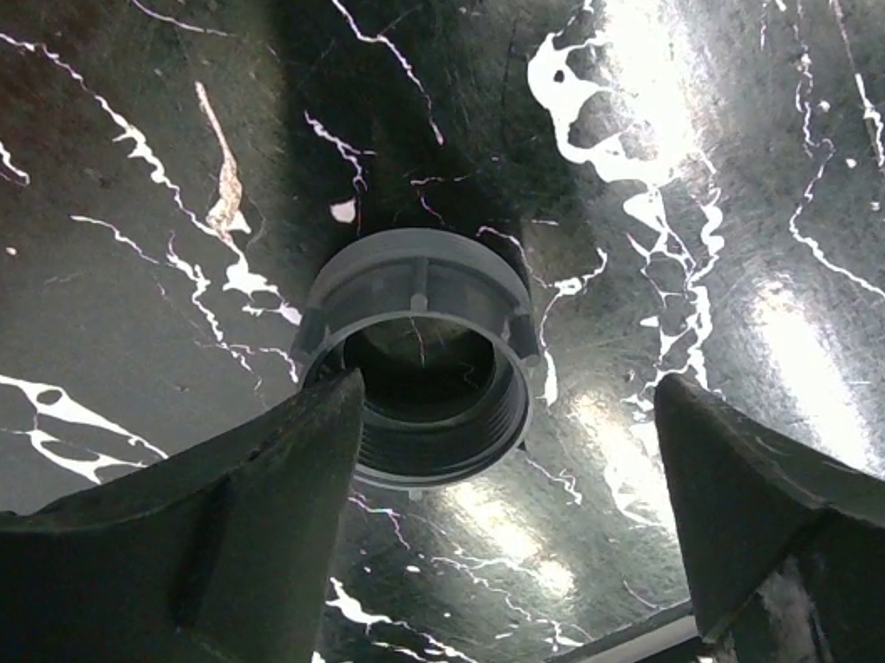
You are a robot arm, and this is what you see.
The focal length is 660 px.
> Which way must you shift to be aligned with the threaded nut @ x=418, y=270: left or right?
It's left for the threaded nut @ x=418, y=270.
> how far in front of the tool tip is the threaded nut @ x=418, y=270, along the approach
Looks like 1.2 cm.
